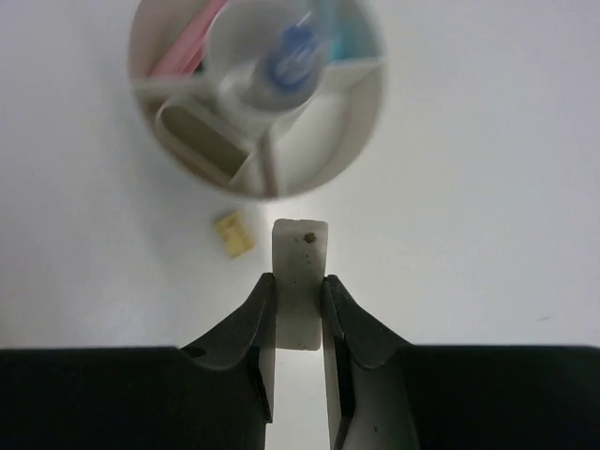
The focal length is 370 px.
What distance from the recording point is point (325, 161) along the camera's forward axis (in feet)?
0.990

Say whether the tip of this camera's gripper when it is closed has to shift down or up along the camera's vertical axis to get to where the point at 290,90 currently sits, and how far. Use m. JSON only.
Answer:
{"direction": "up", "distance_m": 0.090}

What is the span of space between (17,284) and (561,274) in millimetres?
479

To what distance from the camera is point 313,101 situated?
0.959ft

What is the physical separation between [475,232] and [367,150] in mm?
128

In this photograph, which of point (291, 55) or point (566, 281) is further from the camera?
point (566, 281)

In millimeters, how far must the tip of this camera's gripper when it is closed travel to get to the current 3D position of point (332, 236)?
169

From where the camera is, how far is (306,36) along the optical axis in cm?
16.4

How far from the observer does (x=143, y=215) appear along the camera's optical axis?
0.939ft

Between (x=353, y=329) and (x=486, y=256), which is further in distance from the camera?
(x=486, y=256)

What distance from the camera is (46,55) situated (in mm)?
263

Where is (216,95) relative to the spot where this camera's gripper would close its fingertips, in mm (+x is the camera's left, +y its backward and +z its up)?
(44, -42, 92)

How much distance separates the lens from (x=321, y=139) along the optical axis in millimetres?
301

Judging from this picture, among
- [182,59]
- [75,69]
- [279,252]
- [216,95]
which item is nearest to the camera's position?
[279,252]

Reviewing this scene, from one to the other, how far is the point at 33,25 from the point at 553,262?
1.580 ft

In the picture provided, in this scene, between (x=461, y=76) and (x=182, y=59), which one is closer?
(x=182, y=59)

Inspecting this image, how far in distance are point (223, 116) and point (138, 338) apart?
0.194 m

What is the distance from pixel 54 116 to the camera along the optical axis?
0.268 metres

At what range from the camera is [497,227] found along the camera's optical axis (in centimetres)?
34.3

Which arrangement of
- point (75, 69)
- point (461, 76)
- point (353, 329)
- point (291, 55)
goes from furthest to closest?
point (461, 76), point (75, 69), point (291, 55), point (353, 329)

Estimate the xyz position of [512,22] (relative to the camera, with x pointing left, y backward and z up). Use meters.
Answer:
(-0.183, -0.325, 0.184)

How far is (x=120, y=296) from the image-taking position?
28.9 centimetres

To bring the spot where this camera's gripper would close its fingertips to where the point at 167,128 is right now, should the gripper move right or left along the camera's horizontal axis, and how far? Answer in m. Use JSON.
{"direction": "left", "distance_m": 0.074}

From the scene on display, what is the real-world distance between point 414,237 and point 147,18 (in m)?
0.255

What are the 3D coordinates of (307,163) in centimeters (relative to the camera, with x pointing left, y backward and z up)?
(-0.1, -30.3, 5.4)

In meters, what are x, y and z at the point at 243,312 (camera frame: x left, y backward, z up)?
(0.017, -0.101, -0.023)

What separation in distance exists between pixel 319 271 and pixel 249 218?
172 millimetres
